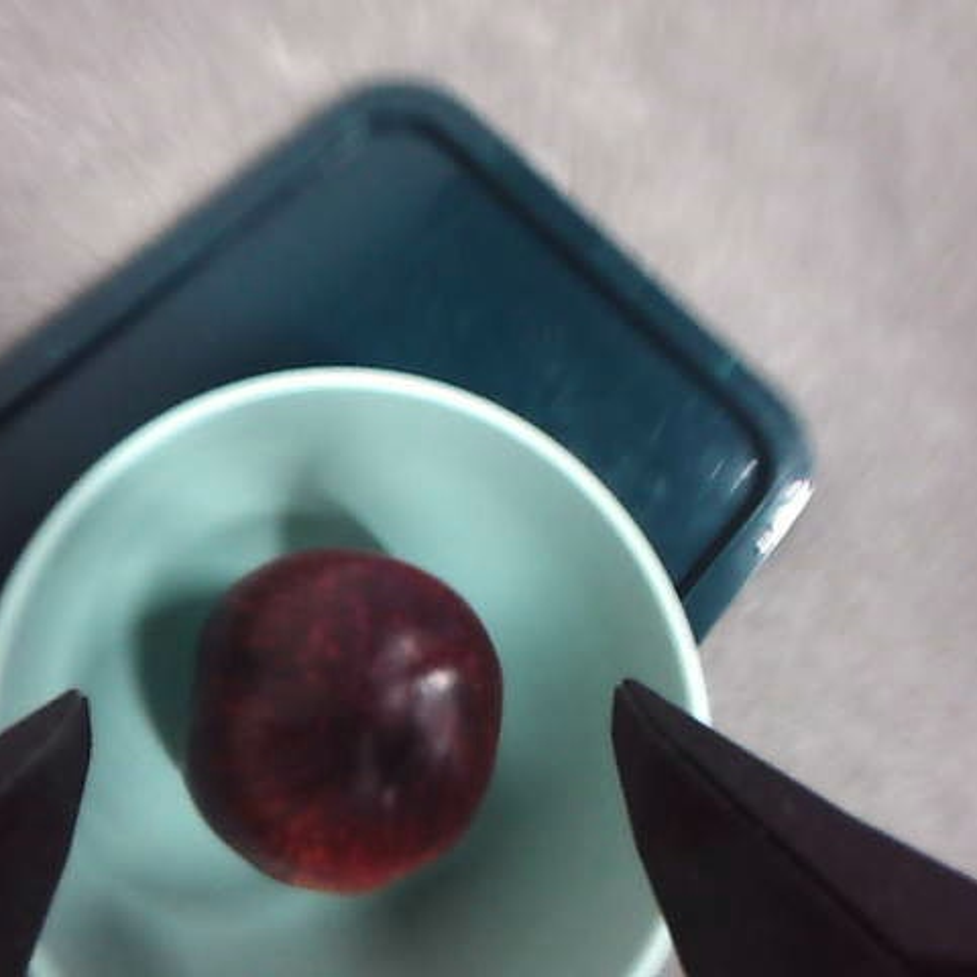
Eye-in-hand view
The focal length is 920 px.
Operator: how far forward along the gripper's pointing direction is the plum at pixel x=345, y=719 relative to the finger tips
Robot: 0.022 m from the fingertips.
